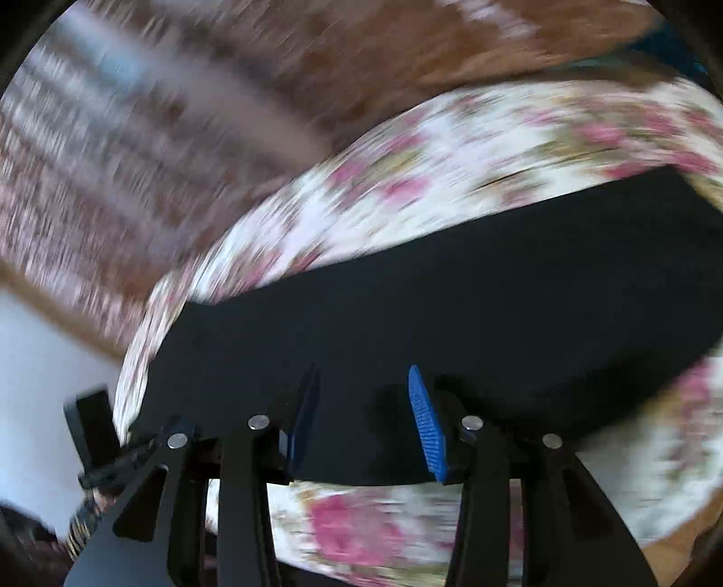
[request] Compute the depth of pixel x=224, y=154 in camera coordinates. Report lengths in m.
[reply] about 0.456 meters
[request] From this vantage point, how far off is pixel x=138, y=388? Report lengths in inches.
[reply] about 21.5 inches
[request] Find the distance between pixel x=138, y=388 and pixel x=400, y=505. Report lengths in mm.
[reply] about 756 millimeters
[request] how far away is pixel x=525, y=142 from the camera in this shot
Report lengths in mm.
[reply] about 224 millimeters
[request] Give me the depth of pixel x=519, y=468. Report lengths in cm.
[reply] about 6.1 centimeters
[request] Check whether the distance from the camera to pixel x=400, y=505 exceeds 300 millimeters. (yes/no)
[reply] no
